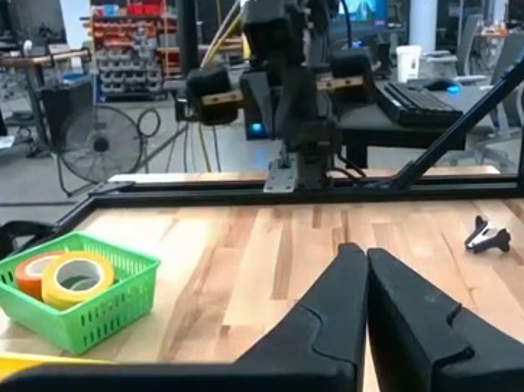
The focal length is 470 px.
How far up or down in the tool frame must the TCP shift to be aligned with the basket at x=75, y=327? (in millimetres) For the arm to point straight at the basket at x=75, y=327, its up/down shift in the end effector's frame is 199 mm down.
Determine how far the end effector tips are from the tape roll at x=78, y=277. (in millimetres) 432 mm.
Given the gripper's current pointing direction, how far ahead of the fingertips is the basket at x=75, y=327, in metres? The basket at x=75, y=327 is 0.240 m ahead.
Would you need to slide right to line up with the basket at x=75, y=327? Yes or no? No
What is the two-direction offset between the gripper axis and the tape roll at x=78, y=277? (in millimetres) Go 250 mm to the left and 185 mm down.
